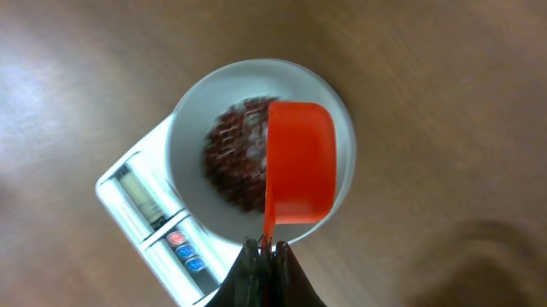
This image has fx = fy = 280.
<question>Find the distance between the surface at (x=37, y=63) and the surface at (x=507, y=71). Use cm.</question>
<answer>45.4 centimetres</answer>
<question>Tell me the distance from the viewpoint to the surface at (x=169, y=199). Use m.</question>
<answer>0.247 metres</answer>
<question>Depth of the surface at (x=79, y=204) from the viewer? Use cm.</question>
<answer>27.8 centimetres</answer>
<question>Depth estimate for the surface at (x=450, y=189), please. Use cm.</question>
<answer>24.6 centimetres</answer>
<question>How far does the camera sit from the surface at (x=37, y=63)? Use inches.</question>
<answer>11.2 inches</answer>
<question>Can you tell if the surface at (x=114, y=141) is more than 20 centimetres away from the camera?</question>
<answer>Yes</answer>
